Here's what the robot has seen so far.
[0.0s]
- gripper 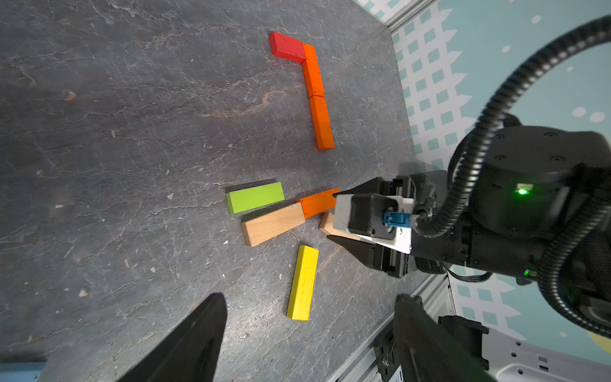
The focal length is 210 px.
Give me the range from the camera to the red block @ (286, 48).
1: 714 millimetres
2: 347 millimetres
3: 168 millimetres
2

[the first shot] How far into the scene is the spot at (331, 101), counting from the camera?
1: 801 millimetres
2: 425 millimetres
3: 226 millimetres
2

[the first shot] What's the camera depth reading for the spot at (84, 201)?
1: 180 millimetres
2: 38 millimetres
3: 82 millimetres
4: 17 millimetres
1

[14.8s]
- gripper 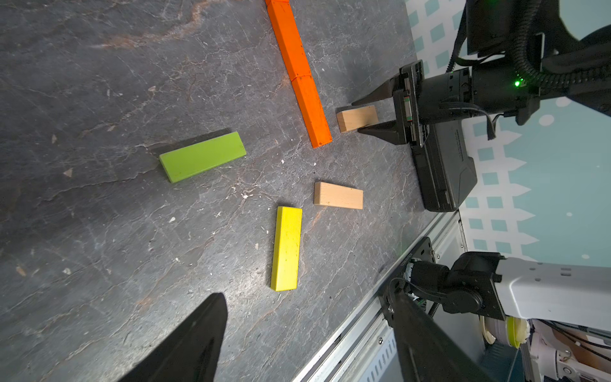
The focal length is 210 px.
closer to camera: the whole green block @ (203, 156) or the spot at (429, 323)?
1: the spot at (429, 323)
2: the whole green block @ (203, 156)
1

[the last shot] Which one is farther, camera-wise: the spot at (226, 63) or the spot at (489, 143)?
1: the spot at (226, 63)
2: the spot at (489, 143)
2

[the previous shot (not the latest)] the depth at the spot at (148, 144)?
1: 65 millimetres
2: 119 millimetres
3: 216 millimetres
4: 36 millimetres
3

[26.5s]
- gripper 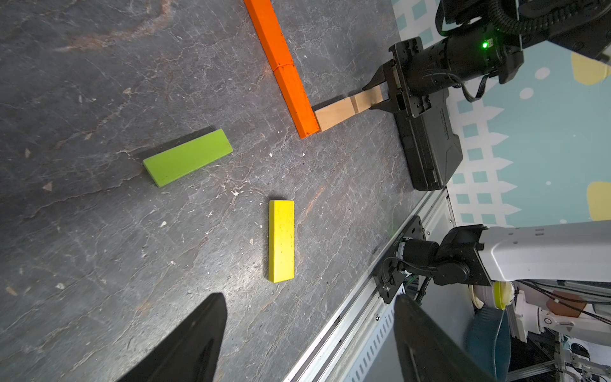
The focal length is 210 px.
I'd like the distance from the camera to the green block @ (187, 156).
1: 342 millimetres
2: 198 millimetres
2

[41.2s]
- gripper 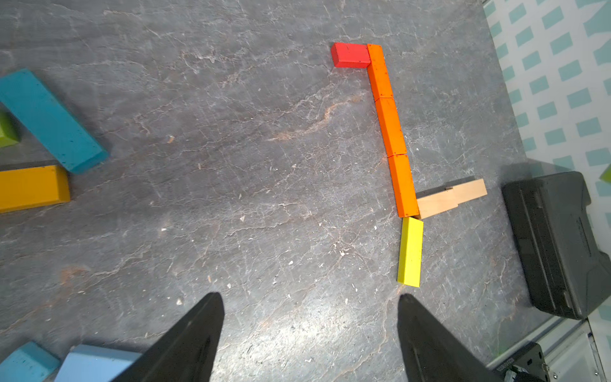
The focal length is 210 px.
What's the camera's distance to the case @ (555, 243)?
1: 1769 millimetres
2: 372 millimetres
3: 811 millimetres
2

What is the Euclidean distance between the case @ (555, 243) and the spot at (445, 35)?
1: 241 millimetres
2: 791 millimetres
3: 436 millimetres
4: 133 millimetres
3

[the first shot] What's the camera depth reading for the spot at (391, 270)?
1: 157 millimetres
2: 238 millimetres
2

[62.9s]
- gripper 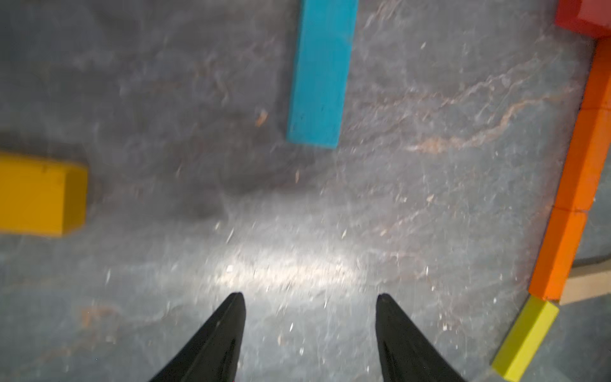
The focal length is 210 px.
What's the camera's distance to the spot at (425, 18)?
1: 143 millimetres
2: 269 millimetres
1

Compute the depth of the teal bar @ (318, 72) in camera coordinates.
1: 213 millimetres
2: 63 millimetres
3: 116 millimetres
3

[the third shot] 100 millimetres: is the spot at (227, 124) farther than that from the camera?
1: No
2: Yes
2

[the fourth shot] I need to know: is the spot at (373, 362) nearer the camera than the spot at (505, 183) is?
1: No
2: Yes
2

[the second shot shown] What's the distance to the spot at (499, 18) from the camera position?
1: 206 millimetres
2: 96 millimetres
1

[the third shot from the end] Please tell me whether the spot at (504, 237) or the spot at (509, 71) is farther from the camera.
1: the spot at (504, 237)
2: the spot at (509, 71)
1

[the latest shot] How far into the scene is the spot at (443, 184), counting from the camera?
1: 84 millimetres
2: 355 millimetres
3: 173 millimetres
3

